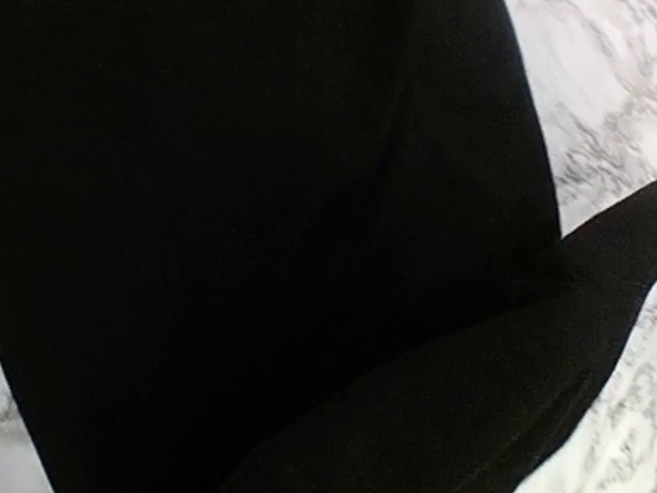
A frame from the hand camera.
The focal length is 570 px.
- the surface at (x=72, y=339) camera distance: 15.7 cm
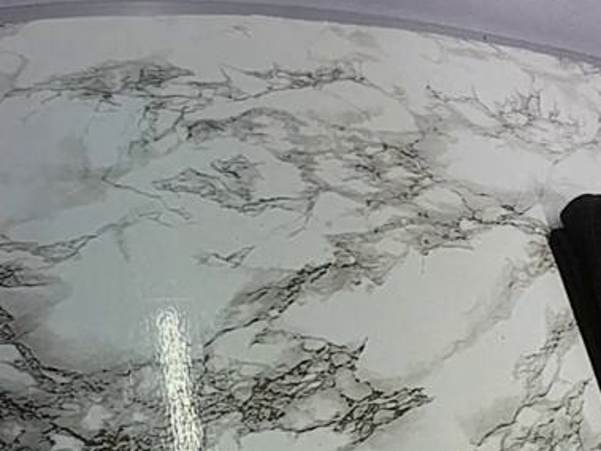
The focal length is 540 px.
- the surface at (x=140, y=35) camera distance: 37.9 cm
